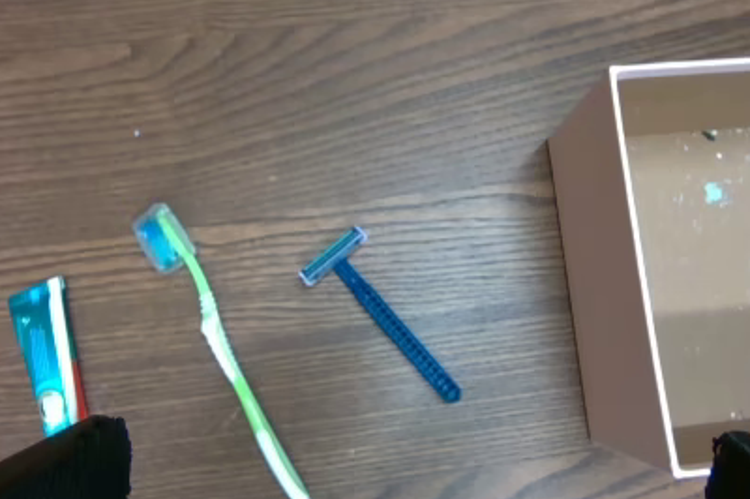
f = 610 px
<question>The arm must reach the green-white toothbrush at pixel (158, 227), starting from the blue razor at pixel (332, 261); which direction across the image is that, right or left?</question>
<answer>Left</answer>
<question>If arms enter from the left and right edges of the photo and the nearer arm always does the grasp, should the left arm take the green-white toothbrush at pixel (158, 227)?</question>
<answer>Yes</answer>
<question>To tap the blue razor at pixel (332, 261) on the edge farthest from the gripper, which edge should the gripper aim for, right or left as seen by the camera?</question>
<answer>Left</answer>
